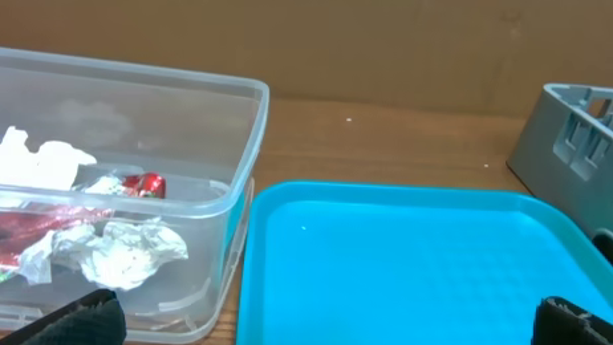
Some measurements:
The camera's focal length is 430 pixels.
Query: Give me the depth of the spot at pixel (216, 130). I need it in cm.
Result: About 39.1 cm
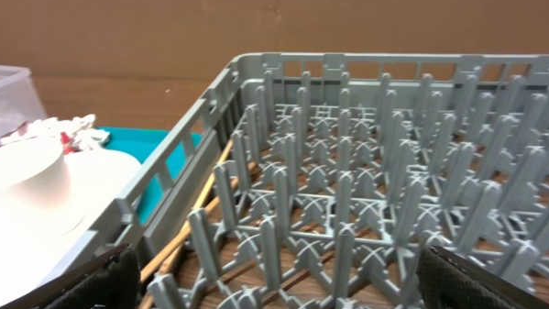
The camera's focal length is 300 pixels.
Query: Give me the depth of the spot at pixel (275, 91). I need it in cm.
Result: About 49.0 cm
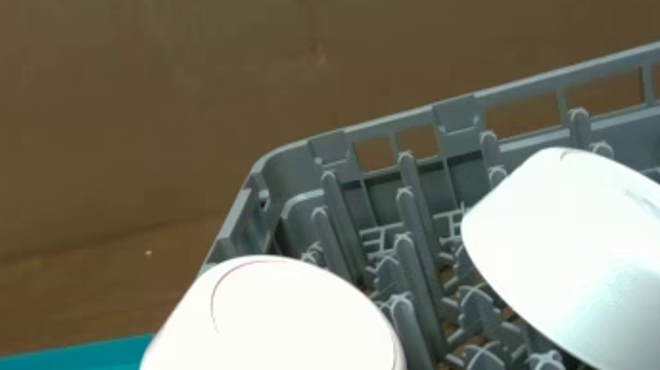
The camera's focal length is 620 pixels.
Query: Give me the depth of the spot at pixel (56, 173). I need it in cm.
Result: About 70.3 cm
